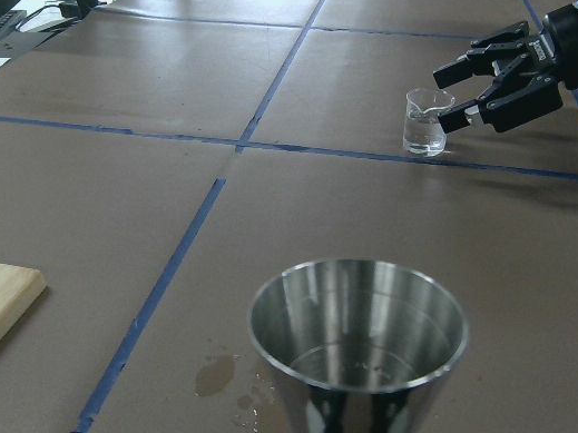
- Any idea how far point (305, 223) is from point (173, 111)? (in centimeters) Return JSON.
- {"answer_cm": 27.3}
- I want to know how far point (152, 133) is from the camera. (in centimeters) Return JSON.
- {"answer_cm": 60.2}
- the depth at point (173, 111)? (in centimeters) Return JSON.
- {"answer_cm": 64.4}
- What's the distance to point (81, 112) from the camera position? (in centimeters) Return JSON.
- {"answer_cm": 64.4}
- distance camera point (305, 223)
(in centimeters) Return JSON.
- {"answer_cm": 46.8}
